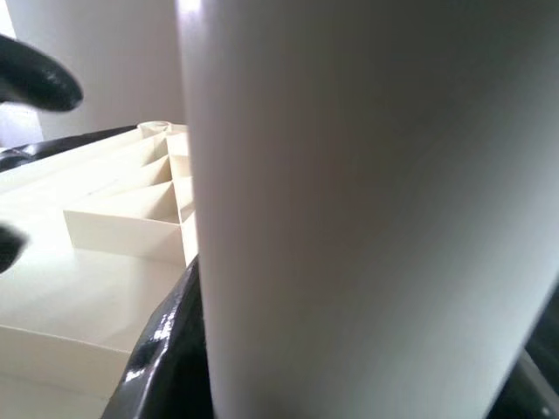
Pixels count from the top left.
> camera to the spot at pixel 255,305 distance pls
59 mm
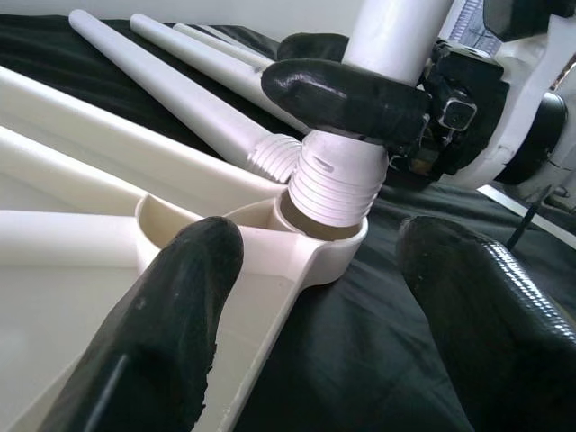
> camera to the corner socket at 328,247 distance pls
199 mm
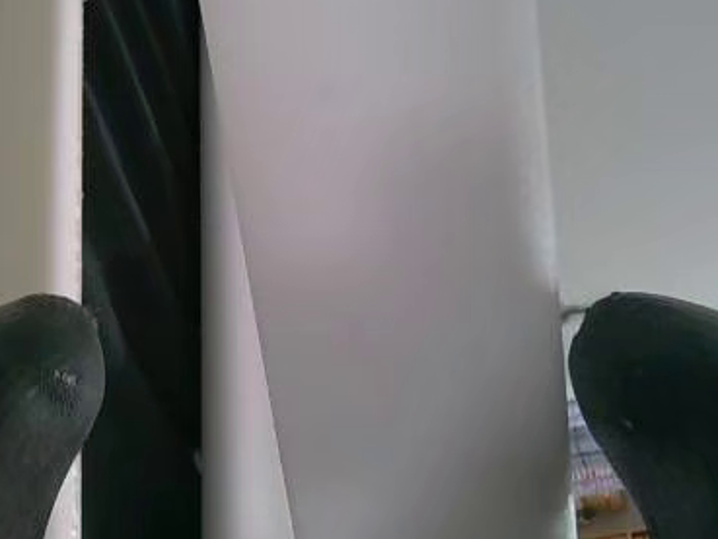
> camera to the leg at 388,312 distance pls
91 mm
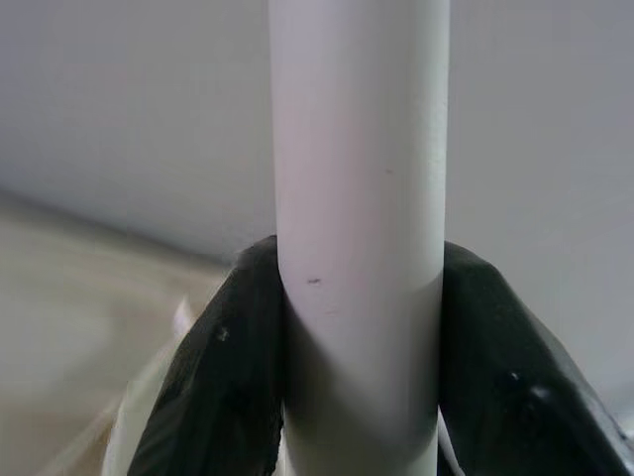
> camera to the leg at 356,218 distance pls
66 mm
